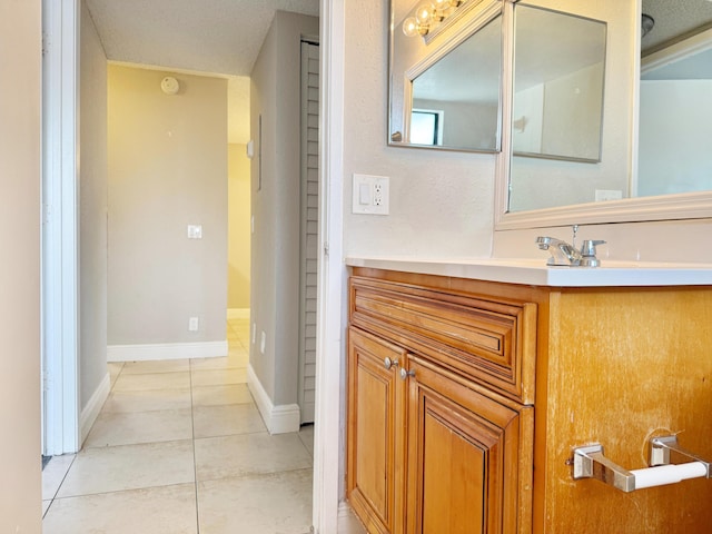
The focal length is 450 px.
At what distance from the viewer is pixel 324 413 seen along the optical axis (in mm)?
1433

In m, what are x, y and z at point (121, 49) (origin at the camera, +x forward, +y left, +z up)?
(2.83, 1.47, 1.36)

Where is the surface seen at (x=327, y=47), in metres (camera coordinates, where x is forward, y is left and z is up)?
(1.41, 0.09, 0.69)

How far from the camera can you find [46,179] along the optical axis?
1.98m

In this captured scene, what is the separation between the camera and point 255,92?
118 inches

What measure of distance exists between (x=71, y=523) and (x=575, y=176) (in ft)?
6.50

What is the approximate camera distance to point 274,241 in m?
2.38

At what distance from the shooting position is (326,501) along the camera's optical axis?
141 cm

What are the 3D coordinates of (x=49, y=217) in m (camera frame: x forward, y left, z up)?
(1.99, 1.35, 0.22)

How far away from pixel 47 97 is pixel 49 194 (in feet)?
1.38

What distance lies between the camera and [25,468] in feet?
3.74

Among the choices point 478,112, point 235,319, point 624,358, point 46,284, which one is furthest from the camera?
point 235,319

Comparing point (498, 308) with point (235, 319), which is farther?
point (235, 319)

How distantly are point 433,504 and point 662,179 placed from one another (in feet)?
2.91

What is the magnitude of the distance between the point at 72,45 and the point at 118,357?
2.49 m

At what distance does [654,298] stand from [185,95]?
12.6ft

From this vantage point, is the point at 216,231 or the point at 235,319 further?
the point at 235,319

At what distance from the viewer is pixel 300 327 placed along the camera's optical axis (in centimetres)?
241

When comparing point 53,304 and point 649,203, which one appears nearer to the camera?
point 649,203

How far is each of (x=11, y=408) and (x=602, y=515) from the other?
1.23 meters

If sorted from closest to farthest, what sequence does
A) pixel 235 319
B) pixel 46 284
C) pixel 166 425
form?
1. pixel 46 284
2. pixel 166 425
3. pixel 235 319

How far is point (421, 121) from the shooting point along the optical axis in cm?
149

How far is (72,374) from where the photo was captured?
81.2 inches
